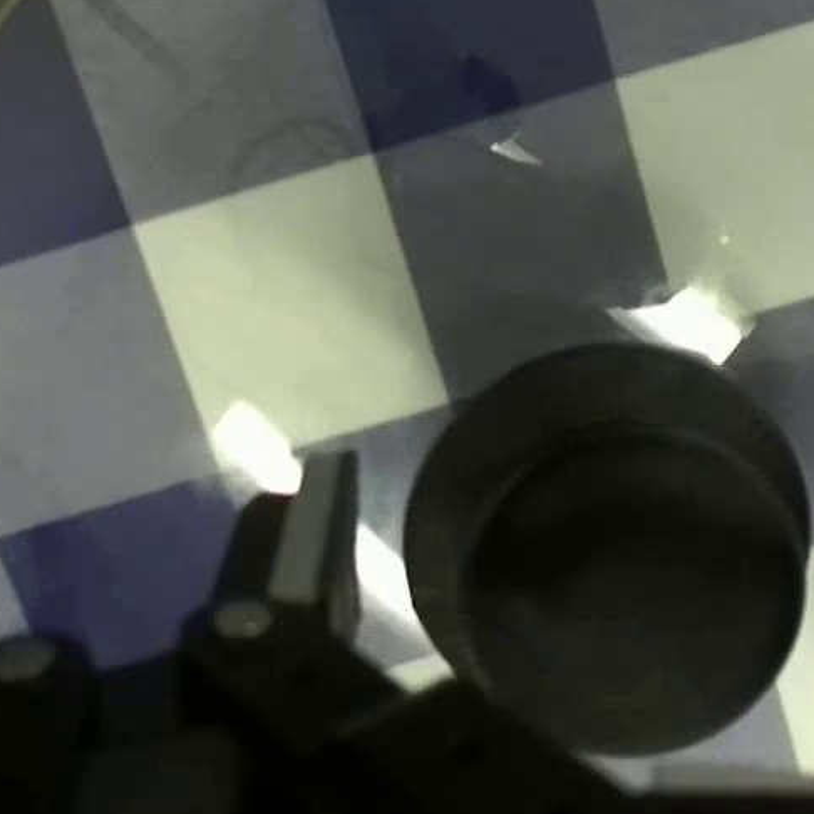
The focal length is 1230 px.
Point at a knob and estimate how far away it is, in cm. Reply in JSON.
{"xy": [615, 556], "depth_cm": 14.9}
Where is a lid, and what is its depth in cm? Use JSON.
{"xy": [540, 242], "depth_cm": 19.7}
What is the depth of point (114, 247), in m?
0.196
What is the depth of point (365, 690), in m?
0.106
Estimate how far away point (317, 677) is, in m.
0.108
